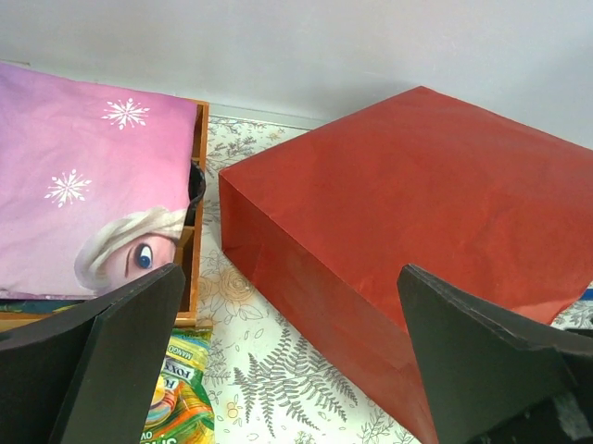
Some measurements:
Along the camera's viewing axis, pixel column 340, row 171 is 329mm out.
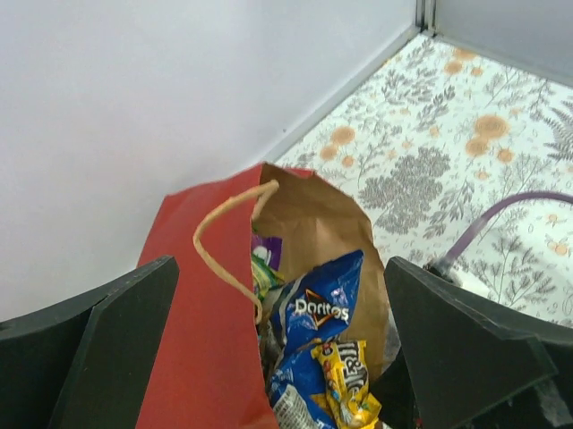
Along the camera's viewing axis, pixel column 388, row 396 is 331mm out.
